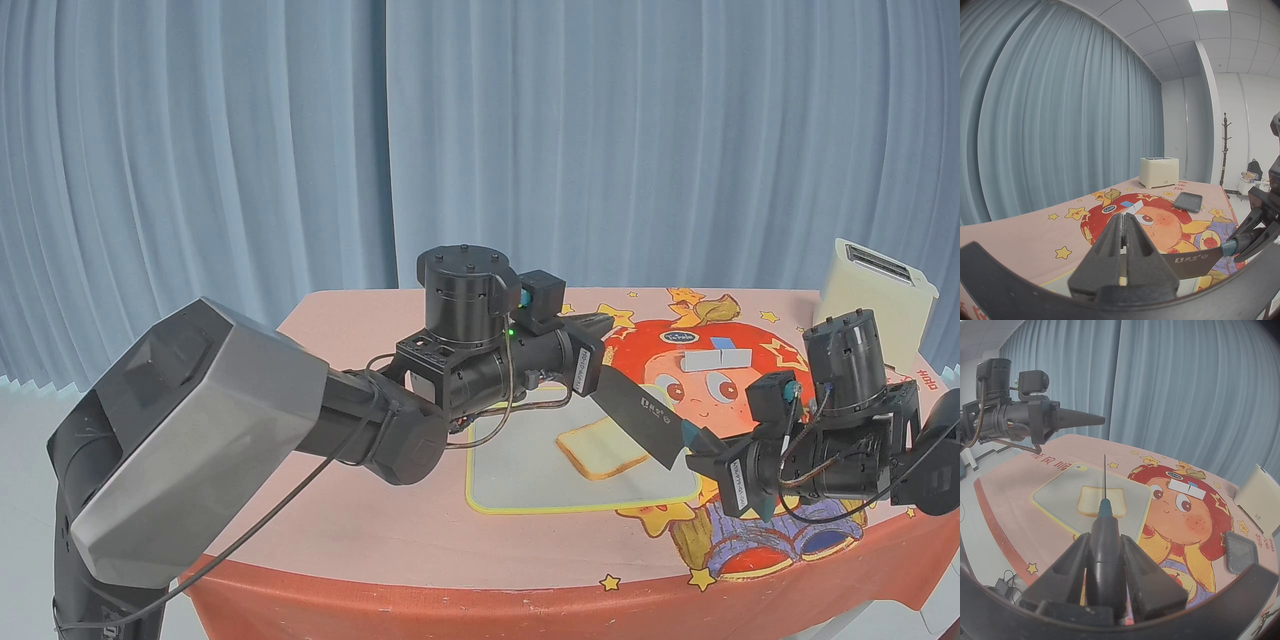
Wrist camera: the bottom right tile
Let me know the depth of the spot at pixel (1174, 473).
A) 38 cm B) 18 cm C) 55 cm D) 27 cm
A
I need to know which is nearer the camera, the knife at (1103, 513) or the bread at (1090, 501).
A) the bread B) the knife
B
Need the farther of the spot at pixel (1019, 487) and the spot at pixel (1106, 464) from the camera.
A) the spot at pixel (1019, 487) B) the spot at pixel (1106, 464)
B
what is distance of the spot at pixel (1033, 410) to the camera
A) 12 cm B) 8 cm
B
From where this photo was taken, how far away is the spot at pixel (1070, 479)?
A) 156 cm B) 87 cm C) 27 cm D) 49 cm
C
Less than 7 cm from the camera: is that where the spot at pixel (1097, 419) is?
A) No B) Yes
A
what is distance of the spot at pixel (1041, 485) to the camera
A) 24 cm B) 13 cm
A
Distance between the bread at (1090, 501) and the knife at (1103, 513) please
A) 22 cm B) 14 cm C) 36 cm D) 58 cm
B
